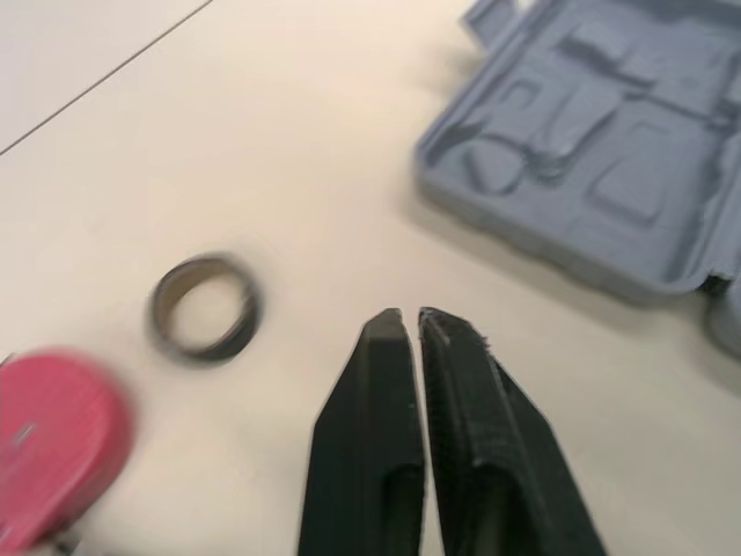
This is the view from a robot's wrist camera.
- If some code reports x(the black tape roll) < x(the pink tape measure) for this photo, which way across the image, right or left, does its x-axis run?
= left
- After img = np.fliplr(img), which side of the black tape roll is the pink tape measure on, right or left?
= right
